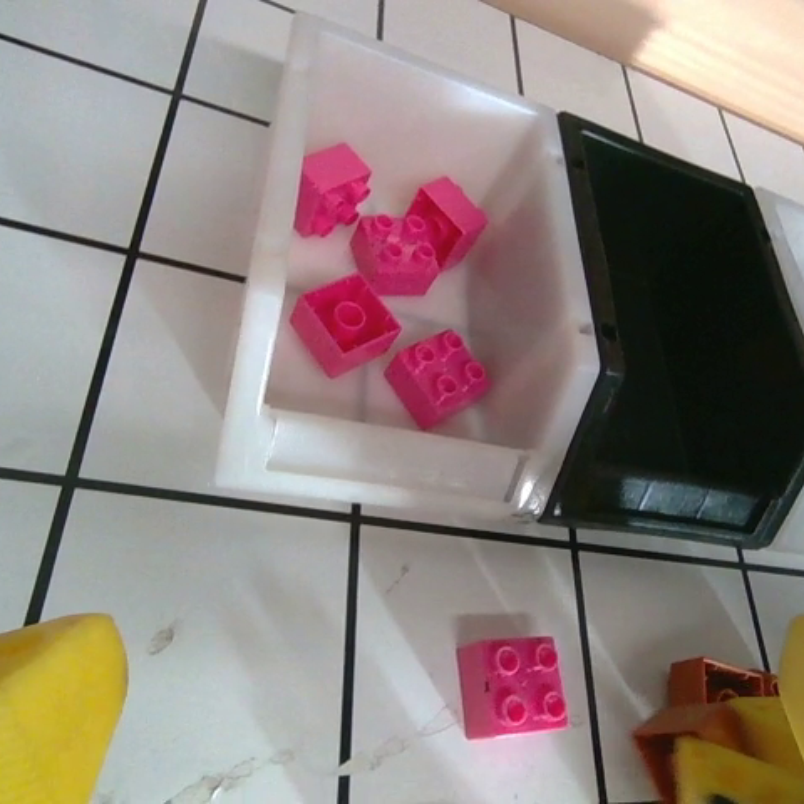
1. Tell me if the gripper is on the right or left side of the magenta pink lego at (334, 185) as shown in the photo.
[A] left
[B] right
B
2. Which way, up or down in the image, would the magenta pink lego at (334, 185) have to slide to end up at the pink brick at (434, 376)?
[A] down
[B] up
A
